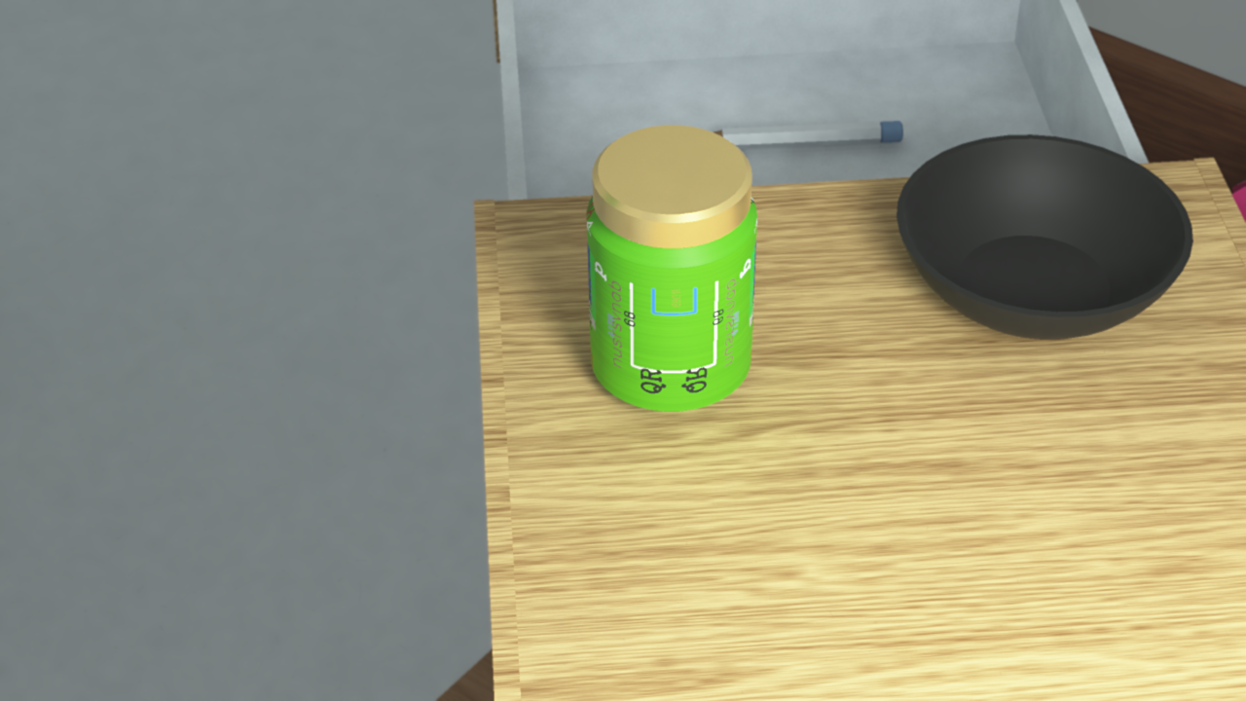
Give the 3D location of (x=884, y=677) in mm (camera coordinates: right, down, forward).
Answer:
(85, 107, 674)

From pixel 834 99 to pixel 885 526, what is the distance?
0.402 metres

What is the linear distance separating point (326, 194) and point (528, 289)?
2222mm

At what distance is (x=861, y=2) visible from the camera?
42.96 inches

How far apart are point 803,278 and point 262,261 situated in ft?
7.031

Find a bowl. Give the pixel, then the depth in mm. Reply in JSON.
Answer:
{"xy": [1043, 235], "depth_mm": 836}

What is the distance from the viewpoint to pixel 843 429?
2.494 feet

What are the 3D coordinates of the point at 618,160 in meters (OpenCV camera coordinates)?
(-0.002, -0.067, 0.727)

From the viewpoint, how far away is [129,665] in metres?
2.351

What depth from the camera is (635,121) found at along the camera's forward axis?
106.5 cm

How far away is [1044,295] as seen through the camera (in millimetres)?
809

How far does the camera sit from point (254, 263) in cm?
288.3

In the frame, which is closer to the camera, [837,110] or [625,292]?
[625,292]

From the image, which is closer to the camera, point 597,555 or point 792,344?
point 597,555

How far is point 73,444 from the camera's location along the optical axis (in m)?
2.619

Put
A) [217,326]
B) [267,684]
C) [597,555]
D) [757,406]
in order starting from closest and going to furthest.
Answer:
[597,555]
[757,406]
[267,684]
[217,326]

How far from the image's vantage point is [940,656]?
0.680m

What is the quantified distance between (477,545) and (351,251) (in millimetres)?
597
